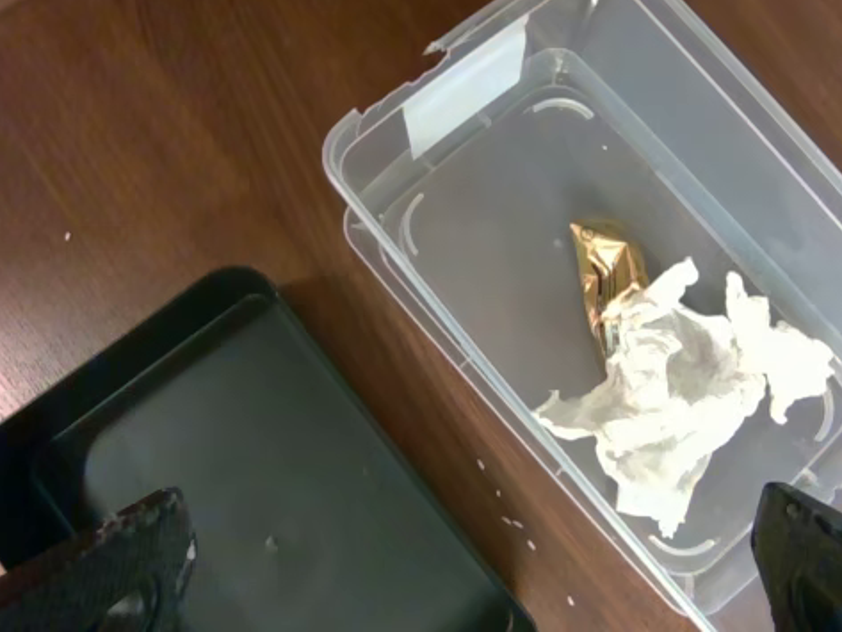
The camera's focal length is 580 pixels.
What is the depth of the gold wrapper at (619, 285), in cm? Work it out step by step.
Real size ≈ 3.9 cm
Edges: (582, 292), (647, 280)
Apparent size = sqrt((647 - 582)^2 + (292 - 280)^2) = 66 px
Distance = focal length * real size / apparent size = 580 * 3.9 / 66 = 34.3 cm
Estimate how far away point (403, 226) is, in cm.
35.8
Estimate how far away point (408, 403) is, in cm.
34.6
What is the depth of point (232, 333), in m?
0.342
